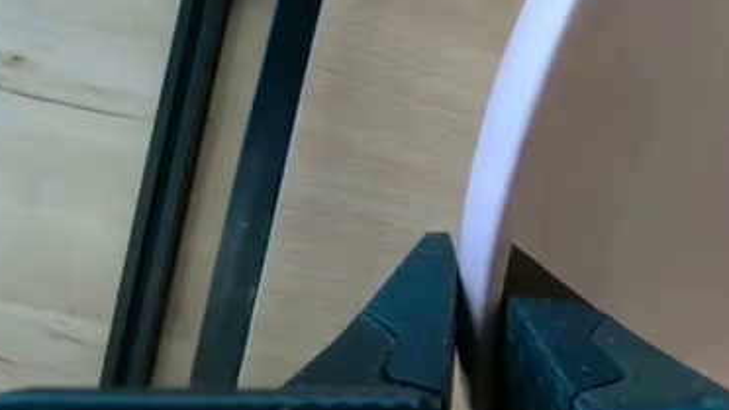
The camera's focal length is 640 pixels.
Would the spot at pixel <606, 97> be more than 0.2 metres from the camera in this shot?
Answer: No
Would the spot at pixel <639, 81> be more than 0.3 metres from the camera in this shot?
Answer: No
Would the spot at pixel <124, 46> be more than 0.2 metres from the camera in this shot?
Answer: Yes
